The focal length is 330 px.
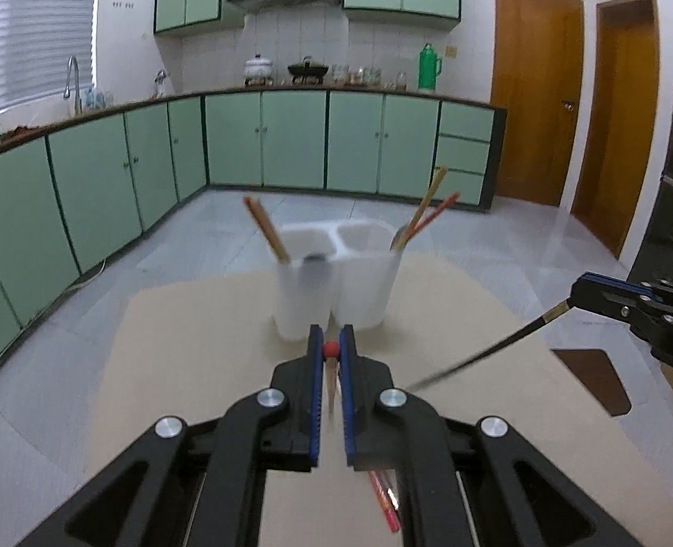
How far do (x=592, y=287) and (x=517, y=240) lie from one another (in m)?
1.950

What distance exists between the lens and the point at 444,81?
2125 mm

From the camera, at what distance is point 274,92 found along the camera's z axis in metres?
1.896

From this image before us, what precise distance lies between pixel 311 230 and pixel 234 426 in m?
0.316

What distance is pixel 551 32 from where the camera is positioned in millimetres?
1662

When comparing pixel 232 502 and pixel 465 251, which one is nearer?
pixel 232 502

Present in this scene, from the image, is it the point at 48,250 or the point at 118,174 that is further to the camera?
the point at 118,174

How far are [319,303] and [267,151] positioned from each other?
2039mm

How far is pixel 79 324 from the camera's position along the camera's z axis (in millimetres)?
1010

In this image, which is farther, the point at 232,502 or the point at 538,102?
the point at 538,102

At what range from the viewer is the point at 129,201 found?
4.735 feet

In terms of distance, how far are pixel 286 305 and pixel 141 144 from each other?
5.431 ft

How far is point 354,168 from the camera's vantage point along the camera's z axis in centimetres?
211.3

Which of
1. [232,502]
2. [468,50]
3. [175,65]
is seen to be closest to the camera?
[232,502]

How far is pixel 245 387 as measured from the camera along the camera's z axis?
0.323 metres

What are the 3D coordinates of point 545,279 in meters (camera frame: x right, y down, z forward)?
(1.077, 0.043, 1.443)

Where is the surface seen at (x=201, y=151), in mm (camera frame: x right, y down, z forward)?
(-994, -886, 2136)

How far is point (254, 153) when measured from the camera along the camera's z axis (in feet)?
7.086

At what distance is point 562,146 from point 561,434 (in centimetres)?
287.3

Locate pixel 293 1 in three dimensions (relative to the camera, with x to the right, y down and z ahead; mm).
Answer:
(-308, -2002, 1784)

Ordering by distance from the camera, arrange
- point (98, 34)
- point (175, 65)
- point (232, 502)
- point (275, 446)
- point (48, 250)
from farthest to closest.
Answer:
1. point (175, 65)
2. point (98, 34)
3. point (48, 250)
4. point (275, 446)
5. point (232, 502)

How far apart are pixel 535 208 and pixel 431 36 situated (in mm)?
1625

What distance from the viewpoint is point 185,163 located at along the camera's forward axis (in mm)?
1945
